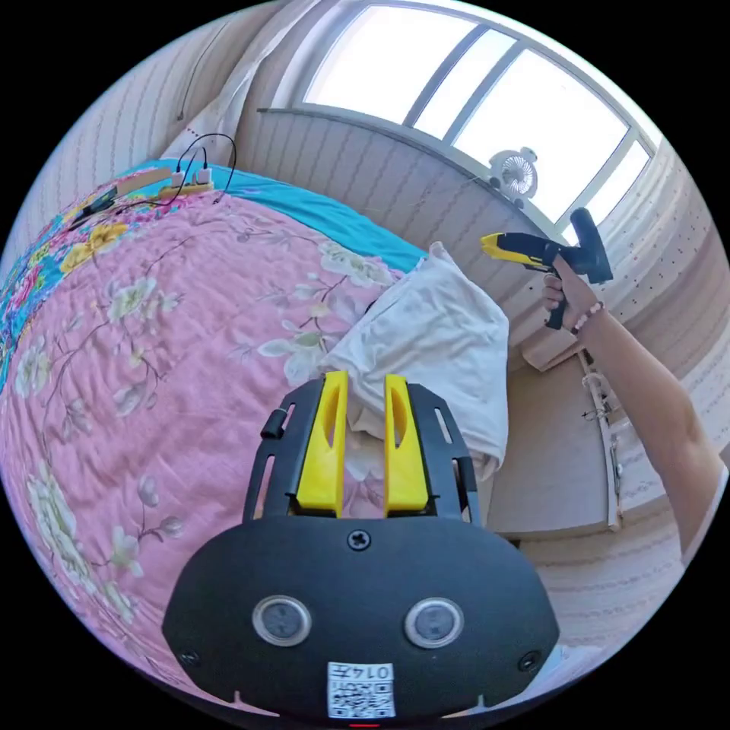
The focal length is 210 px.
Question: Work out how far the surface at 351,483 is from the camera's viewpoint. Measure in metres. Answer in JSON.
Answer: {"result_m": 0.222}

Question: How far does the camera sit from the surface at 366,449 (metres)? Answer in JSON.
Answer: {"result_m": 0.249}

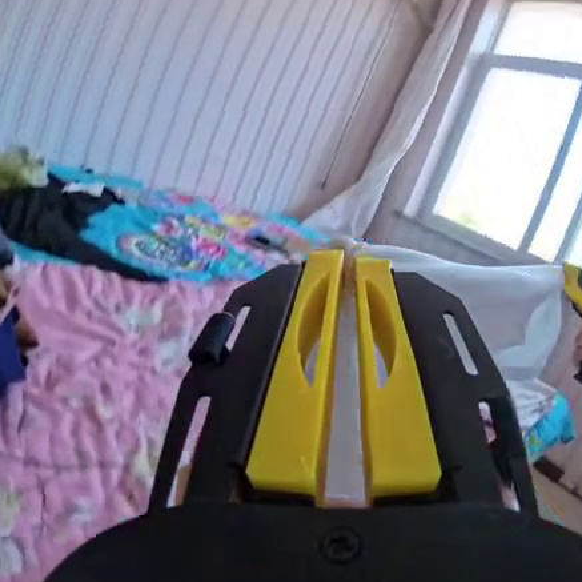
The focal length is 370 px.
Question: Work out how far the surface at 124,179 is from the camera's viewpoint. Measure in metres. Answer in JSON.
Answer: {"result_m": 2.008}

Question: How far does the camera sit from the surface at 203,273 (metres)? Answer in JSON.
Answer: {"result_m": 1.287}

